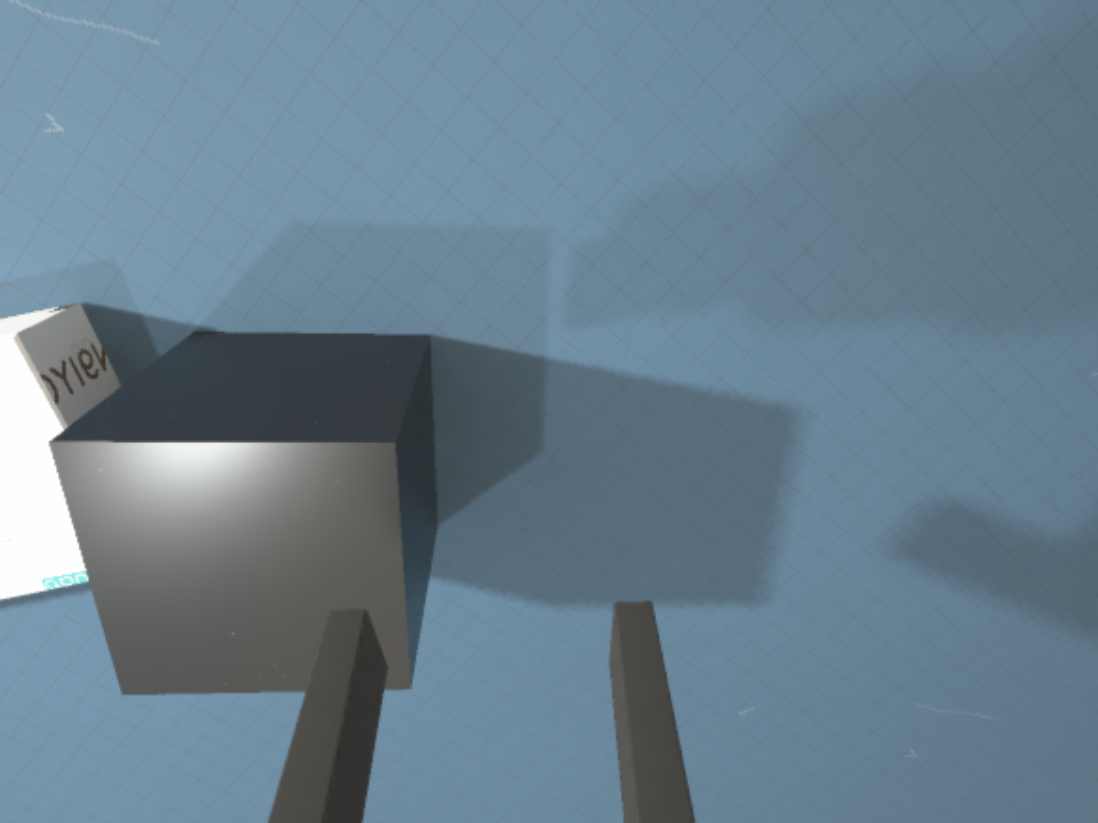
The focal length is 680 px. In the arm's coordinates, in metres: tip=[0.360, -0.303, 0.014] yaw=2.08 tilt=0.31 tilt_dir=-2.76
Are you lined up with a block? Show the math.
Block: at (257, 507)
Where the gripper would land: (500, 415)
Error right in the picture ≈ -0.046 m
Error up in the picture ≈ 0.013 m (as if seen from straight overhead; perspective puts the point's pixel below the landing spot)
Picture right, in the arm's axes = (cos(yaw), sin(yaw)) = (cos(2.08), sin(2.08)) = (-0.487, 0.873)
Picture up, in the arm's axes = (-sin(yaw), cos(yaw)) = (-0.873, -0.487)
Move = error right · picture right + error up · picture up = -0.046 · (-0.487, 0.873) + 0.013 · (-0.873, -0.487) = (0.011, -0.046) m
Target = tip + move = (0.360, -0.303) + (0.011, -0.046) = (0.371, -0.349) m
Distance to move = √(0.011² + (-0.046)²) = 0.047 m
Lined up (within 0.02 m)? 0.047 ≥ 0.02, so no
